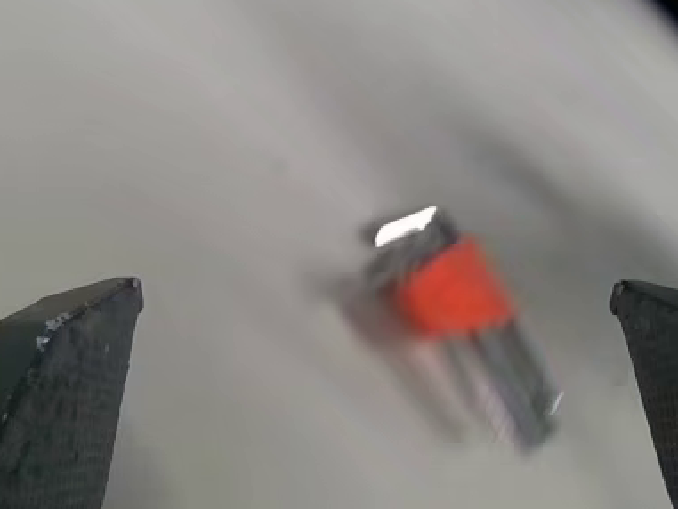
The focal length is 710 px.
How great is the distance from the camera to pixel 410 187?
227 mm

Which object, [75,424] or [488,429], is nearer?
[75,424]

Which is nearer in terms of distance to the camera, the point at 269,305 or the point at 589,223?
the point at 269,305

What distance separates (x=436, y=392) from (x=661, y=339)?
95mm

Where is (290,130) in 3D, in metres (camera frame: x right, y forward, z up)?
(-0.014, 0.206, 0.037)

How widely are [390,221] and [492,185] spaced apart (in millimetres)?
68

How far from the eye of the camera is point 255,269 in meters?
0.167

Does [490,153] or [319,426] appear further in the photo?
[490,153]

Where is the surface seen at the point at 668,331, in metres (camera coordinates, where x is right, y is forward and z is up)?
(0.041, 0.089, -0.010)

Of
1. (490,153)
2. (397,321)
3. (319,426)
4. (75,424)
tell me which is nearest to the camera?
(75,424)

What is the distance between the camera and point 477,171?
0.261 meters

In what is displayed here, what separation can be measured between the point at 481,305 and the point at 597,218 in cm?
14.1

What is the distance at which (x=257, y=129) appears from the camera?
19.7 centimetres

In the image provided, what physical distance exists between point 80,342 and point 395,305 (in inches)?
4.73

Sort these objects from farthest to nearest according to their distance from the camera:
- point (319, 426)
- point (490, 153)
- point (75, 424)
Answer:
point (490, 153)
point (319, 426)
point (75, 424)

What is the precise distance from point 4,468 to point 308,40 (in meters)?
0.206

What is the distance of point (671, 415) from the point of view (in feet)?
0.289

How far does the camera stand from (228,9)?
22.4 cm

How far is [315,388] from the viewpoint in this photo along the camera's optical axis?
15.8cm

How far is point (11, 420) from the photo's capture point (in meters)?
0.061

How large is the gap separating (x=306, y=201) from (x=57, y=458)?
128 millimetres

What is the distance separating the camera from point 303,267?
0.178 meters

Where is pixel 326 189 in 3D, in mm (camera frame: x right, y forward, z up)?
(-4, 201, 19)
